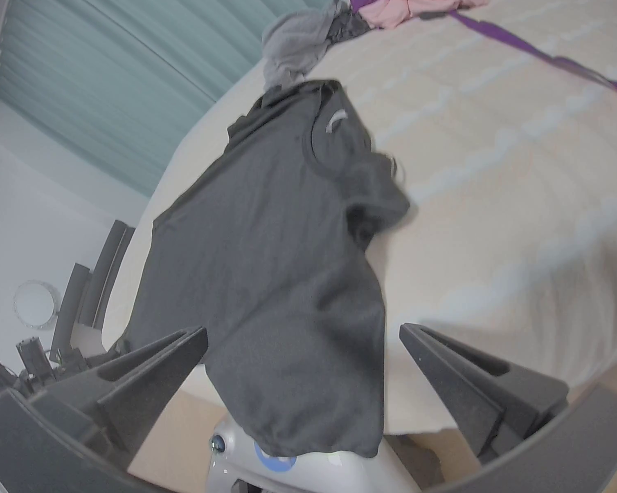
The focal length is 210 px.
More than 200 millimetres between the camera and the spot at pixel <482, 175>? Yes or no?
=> No
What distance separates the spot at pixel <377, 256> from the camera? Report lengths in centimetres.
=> 13.6 centimetres
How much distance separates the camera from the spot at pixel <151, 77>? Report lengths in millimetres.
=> 1071 millimetres
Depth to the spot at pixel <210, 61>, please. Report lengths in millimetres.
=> 1082 millimetres
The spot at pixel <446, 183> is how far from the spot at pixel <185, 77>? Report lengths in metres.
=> 1.881 metres
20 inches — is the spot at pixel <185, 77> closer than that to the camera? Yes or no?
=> No
